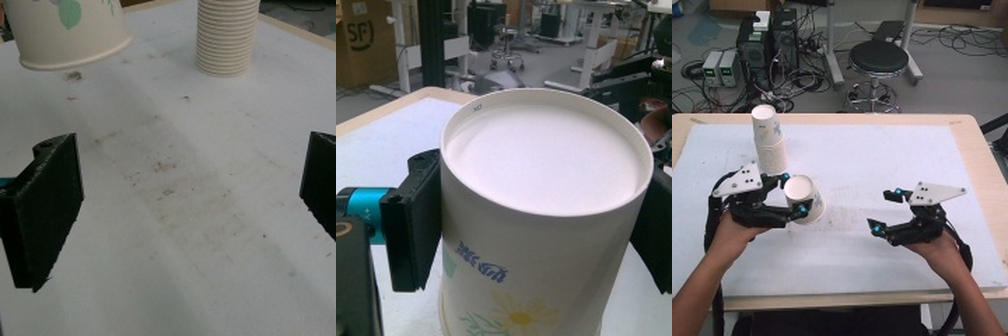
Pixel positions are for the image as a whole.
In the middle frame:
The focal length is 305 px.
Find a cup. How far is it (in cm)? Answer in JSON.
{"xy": [543, 216], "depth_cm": 7.0}
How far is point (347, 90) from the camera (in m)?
2.421
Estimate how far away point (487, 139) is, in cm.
9.3
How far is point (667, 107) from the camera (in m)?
0.280
